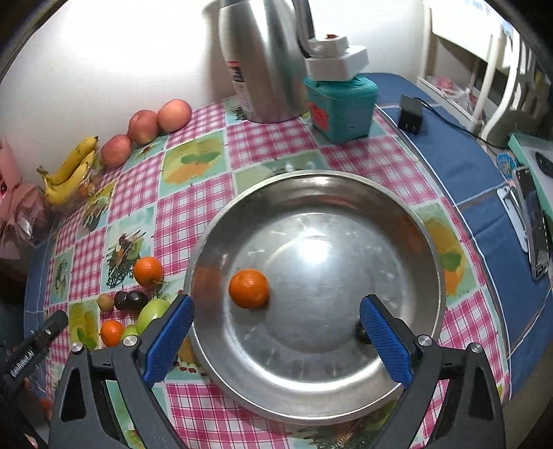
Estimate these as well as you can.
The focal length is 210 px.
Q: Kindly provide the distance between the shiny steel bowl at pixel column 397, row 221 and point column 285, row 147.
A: 18.1 centimeters
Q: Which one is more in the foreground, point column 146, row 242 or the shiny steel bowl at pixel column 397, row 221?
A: the shiny steel bowl at pixel column 397, row 221
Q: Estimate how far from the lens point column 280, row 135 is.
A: 29.4 centimeters
